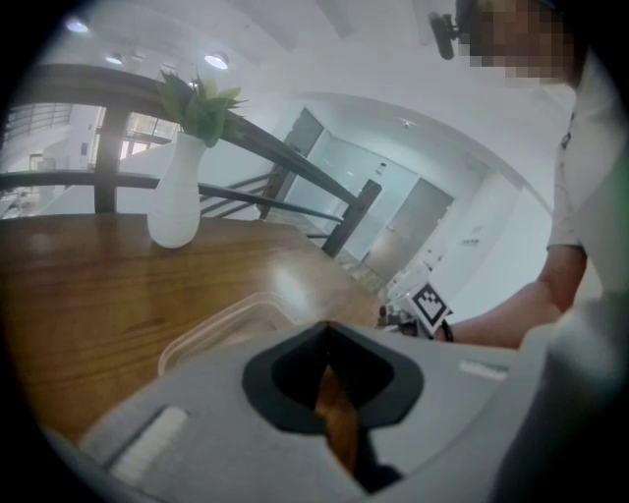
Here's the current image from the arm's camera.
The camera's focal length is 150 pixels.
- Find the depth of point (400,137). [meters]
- Estimated at 2.714 m.
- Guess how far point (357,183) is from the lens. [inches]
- It's roughly 135.3 in from the lens.
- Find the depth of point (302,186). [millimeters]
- Estimated at 3910 mm.
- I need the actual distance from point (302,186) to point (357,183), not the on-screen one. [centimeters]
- Somewhere around 149.8 cm.
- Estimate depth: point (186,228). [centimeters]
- The depth is 21.6 cm.
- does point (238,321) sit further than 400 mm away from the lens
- No.
